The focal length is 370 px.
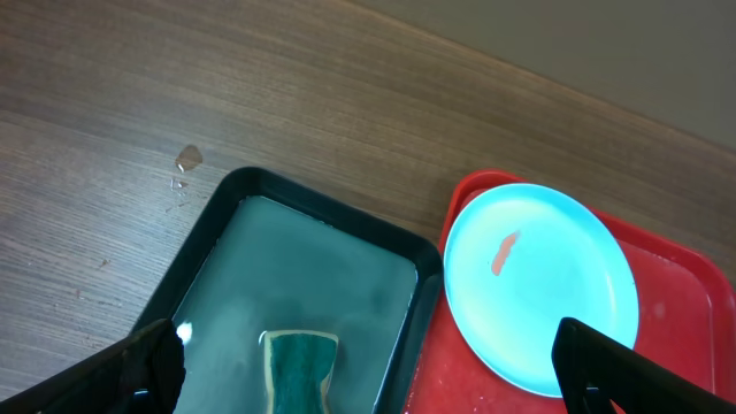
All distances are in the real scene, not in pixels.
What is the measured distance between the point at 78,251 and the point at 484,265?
335 mm

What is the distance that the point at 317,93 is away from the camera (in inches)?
14.94

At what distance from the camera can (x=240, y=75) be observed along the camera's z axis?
0.371 metres

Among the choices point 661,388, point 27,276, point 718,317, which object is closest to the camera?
point 661,388

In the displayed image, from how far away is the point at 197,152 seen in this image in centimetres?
33.3

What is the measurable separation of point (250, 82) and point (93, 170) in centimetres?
15.9

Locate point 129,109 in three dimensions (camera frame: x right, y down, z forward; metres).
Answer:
(-0.218, -0.089, 0.337)

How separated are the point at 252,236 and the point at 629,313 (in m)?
0.341

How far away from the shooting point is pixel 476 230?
0.349 m

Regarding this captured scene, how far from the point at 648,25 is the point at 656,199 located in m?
0.183

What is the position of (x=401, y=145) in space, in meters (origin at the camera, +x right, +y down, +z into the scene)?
(0.033, -0.062, 0.375)

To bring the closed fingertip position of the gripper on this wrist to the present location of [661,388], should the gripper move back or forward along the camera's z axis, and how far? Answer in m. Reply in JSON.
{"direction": "back", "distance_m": 0.034}

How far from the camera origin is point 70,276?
10.97 inches

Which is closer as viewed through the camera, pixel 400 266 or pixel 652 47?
pixel 400 266

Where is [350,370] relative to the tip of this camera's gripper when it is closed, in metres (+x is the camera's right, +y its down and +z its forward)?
(-0.013, 0.093, 0.194)

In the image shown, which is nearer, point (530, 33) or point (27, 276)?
point (27, 276)

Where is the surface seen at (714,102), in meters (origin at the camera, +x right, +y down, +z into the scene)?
(0.394, -0.119, 0.420)

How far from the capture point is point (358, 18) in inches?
16.77

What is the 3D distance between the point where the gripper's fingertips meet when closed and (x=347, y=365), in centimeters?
21.5

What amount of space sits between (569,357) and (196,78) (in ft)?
1.257

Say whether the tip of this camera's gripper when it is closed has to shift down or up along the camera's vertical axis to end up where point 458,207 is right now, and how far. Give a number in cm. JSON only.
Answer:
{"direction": "up", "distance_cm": 3.4}

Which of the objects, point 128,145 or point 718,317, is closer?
point 128,145

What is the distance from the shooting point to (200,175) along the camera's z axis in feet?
1.069

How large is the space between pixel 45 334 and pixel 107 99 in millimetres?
203

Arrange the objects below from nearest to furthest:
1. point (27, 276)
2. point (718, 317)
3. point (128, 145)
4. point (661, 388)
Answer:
1. point (661, 388)
2. point (27, 276)
3. point (128, 145)
4. point (718, 317)

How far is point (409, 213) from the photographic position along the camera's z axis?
34.9 centimetres

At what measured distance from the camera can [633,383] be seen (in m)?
0.067
